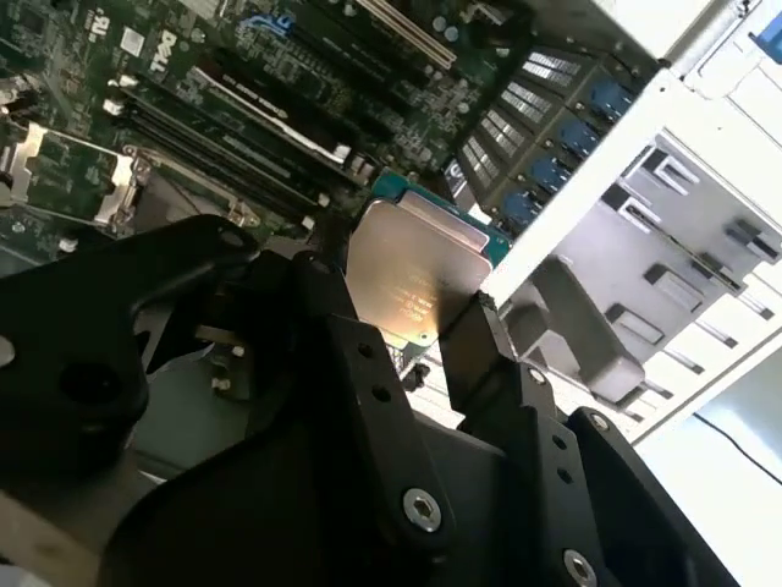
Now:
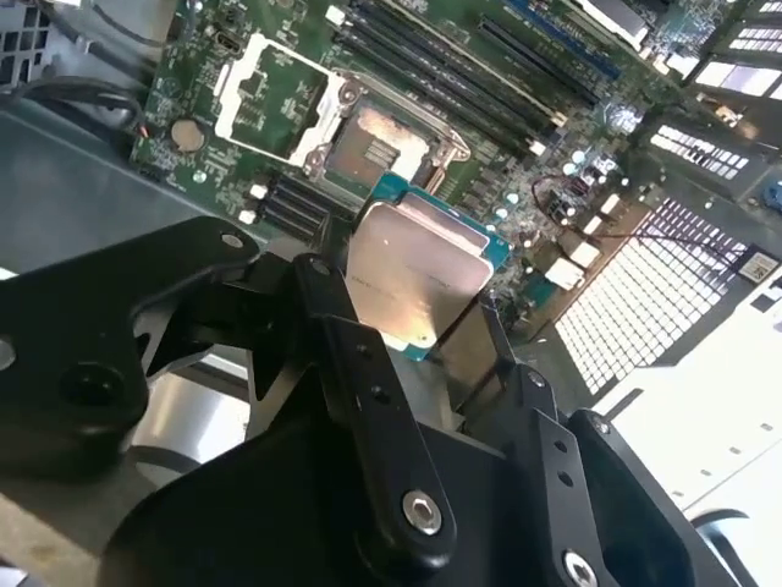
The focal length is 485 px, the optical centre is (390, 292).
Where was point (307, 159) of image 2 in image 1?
[112, 219]
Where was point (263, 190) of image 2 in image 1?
[70, 245]
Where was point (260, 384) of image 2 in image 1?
on the gripper
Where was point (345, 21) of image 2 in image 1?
[123, 112]
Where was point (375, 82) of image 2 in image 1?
[166, 158]
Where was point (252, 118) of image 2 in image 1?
[60, 181]
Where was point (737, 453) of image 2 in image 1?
hidden
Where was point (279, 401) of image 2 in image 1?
on the gripper
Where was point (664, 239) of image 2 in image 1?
hidden
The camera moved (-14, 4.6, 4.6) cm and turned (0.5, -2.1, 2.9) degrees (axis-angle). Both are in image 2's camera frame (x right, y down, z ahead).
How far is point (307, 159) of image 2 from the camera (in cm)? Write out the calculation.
Match in image 1: (112, 219)
Lens distortion: small
Corrected for the turn = (112, 219) rotated by (-0.5, 2.1, -2.9) degrees = (132, 238)
Shift in x = 132 − 307 = -175 px
Pixels from centre = 132 − 390 = -258 px
Depth = (focal length × move right − pixels from centre × move ahead) ÷ shift = (485 × (-14) − (-258) × 4.6) ÷ (-175) = (-6790 − (-1186.8)) ÷ (-175) = -5603.2 ÷ (-175) = 32.0 cm
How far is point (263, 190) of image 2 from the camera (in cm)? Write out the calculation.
Match in image 1: (70, 245)
Lens distortion: small
Corrected for the turn = (70, 245) rotated by (-0.5, 2.1, -2.9) degrees = (93, 266)
Shift in x = 93 − 263 = -170 px
Pixels from centre = 93 − 390 = -297 px
Depth = (focal length × move right − pixels from centre × move ahead) ÷ shift = (485 × (-14) − (-297) × 4.6) ÷ (-170) = (-6790 − (-1366.2)) ÷ (-170) = -5423.8 ÷ (-170) = 31.9 cm
